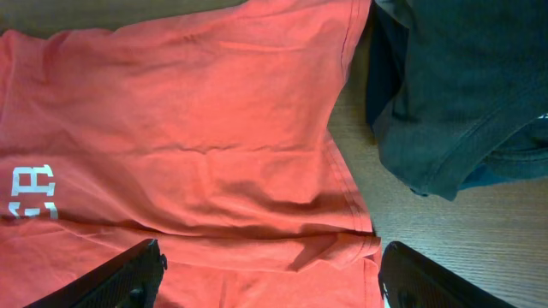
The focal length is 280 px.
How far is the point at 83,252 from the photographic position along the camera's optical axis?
314 mm

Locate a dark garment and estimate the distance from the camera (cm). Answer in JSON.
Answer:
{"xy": [463, 94], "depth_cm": 19.4}

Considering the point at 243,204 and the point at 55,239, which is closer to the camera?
the point at 243,204

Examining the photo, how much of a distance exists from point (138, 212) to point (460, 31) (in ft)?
1.100

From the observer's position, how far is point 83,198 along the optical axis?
0.312m

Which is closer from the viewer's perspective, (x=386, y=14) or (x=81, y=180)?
(x=386, y=14)

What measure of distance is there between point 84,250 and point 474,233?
0.412 metres

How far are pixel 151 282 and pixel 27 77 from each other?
35.5cm

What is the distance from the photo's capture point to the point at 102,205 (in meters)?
0.309

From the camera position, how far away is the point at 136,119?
30.1cm

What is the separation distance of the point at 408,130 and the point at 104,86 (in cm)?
30.8

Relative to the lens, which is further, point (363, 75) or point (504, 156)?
point (363, 75)

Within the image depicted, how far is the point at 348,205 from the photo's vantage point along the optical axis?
27.4cm

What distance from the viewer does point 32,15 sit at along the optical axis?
0.311m

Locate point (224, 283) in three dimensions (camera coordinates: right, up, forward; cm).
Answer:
(-4.9, -13.8, 29.2)

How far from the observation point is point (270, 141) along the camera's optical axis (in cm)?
28.2

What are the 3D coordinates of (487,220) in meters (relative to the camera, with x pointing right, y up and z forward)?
(0.205, -0.064, 0.261)

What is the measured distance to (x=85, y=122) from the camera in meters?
0.309
